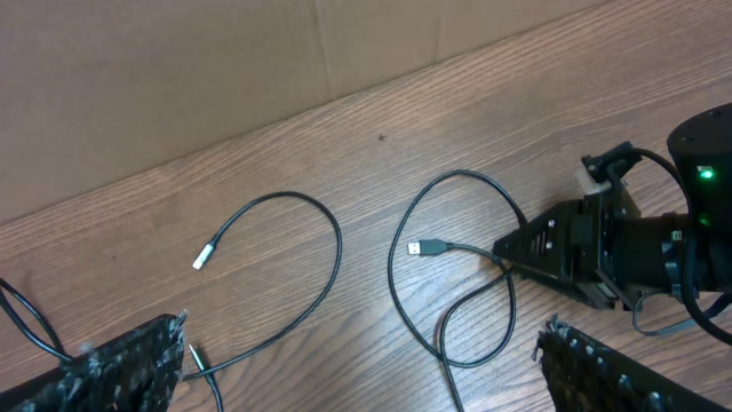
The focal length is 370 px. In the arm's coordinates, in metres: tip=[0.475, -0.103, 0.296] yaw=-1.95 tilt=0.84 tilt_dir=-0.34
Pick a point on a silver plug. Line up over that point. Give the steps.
Silver plug: at (203, 258)
Where the gripper would land: (378, 352)
Error right in the image ≈ -0.196 m
Error up in the image ≈ 0.096 m
Image right, in the arm's axes = (cos(yaw), sin(yaw)) = (cos(-1.95), sin(-1.95)) = (-0.370, -0.929)
Image up, in the arm's axes = (-sin(yaw), cos(yaw)) = (0.929, -0.370)
Move = error right · image right + error up · image up = -0.196 · (-0.370, -0.929) + 0.096 · (0.929, -0.370) = (0.162, 0.147) m
Goal = tip + move = (0.475, -0.103) + (0.162, 0.147) = (0.637, 0.044) m
Length of the move = √(0.162² + 0.147²) = 0.219 m
Lined up before moving (within 0.02 m)? 0.219 ≥ 0.02, so no
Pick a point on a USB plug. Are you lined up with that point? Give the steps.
USB plug: at (431, 247)
Where the gripper would land: (378, 352)
Error right in the image ≈ 0.058 m
Error up in the image ≈ 0.108 m
Image right, in the arm's axes = (cos(yaw), sin(yaw)) = (cos(-1.95), sin(-1.95)) = (-0.370, -0.929)
Image up, in the arm's axes = (-sin(yaw), cos(yaw)) = (0.929, -0.370)
Move = error right · image right + error up · image up = 0.058 · (-0.370, -0.929) + 0.108 · (0.929, -0.370) = (0.079, -0.094) m
Goal = tip + move = (0.475, -0.103) + (0.079, -0.094) = (0.554, -0.197) m
Length of the move = √(0.079² + (-0.094)²) = 0.123 m
Lined up (within 0.02 m)? 0.123 ≥ 0.02, so no
